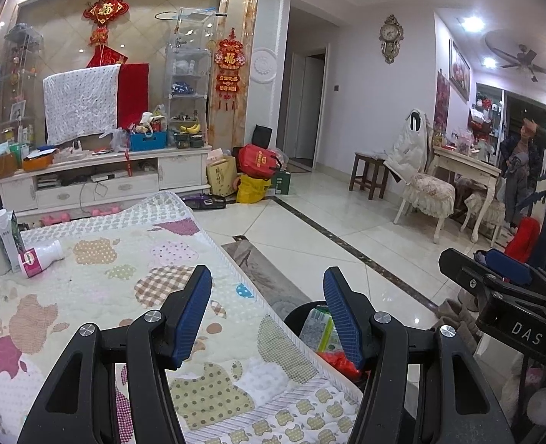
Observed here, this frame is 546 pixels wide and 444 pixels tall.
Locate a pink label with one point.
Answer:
[40, 258]

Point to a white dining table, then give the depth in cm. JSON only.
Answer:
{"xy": [466, 162], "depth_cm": 172.4}

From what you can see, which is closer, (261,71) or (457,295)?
(457,295)

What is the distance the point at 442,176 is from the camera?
2.40 m

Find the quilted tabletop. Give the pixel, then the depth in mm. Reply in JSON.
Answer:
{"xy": [90, 310], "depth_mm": 261}

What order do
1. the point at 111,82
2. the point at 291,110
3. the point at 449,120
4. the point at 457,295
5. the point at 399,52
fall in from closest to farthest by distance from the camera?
the point at 457,295
the point at 111,82
the point at 399,52
the point at 449,120
the point at 291,110

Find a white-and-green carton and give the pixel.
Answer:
[9,238]

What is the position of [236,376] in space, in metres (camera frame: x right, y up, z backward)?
(-0.040, -0.179, -0.230)

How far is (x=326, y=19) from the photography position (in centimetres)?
236.2

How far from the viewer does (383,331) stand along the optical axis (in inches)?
2.73

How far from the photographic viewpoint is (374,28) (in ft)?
6.92

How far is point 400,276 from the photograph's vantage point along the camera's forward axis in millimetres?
1272

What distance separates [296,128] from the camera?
13.231 feet

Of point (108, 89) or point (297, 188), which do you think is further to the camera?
point (297, 188)

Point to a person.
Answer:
(522, 163)

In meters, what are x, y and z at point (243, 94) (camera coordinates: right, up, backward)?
(-0.283, 1.223, -2.029)

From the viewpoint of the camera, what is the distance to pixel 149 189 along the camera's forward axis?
1.66 metres

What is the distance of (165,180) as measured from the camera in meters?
1.70

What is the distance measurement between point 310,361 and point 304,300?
82.7 cm

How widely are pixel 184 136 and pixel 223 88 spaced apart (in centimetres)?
67.8

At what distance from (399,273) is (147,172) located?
193.4 centimetres

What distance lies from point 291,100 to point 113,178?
11.049 feet
